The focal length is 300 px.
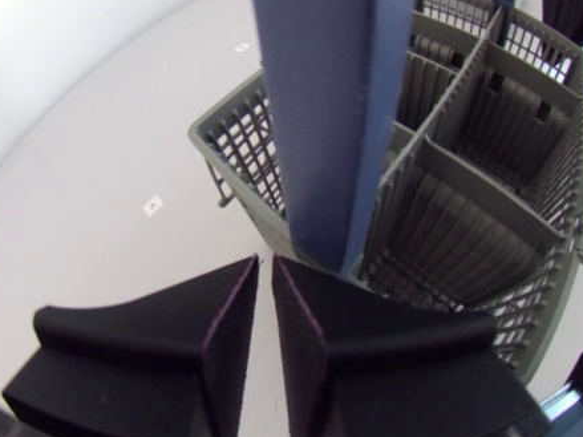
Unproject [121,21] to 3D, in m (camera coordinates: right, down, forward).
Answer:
(-0.307, -0.356, 0.399)

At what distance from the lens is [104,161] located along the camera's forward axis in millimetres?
286

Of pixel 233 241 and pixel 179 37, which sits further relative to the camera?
pixel 179 37

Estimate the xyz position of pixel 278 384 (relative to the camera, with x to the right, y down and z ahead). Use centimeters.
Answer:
(-0.6, 10.6, 17.2)

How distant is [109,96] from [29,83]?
196 millimetres

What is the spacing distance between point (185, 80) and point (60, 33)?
0.963 ft

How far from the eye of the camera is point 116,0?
0.362 meters

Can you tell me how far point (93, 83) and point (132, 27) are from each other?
145 millimetres

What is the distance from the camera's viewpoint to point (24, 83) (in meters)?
0.321

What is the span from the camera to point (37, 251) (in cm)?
24.6

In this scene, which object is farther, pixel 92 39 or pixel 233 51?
pixel 92 39

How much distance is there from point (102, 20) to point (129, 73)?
16.1 centimetres

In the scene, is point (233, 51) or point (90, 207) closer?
point (90, 207)

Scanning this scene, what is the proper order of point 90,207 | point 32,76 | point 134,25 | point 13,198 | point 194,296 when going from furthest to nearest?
1. point 134,25
2. point 32,76
3. point 13,198
4. point 90,207
5. point 194,296

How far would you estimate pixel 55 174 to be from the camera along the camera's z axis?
0.296 meters

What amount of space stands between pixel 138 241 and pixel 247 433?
17.6 cm

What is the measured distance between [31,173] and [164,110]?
0.780 feet

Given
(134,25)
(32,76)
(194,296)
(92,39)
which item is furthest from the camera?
(134,25)

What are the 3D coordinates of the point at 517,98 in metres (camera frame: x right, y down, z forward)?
(0.174, -0.084, 0.168)

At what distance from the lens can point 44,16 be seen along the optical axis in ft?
0.918

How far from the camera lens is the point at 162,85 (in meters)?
0.330

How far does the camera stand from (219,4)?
424 millimetres

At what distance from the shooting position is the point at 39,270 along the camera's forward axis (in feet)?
0.772
